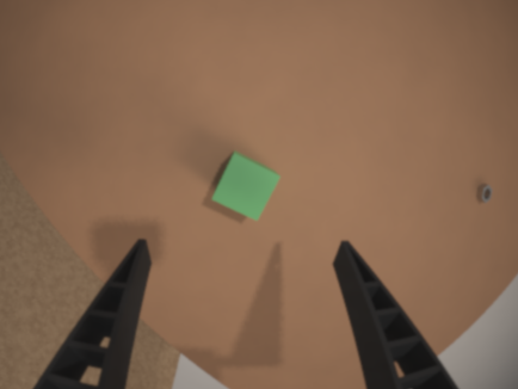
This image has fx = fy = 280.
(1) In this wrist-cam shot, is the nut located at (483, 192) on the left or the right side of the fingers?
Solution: Pretty sure it's right.
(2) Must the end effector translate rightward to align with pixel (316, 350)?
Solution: yes
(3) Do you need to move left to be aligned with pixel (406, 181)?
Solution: no
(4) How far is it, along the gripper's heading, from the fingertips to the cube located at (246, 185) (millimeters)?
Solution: 52 mm from the fingertips.
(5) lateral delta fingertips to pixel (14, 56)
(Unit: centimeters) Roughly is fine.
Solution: Roughly 20 cm left.
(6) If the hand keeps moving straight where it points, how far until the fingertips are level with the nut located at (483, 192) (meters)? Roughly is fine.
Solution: 0.06 m forward.
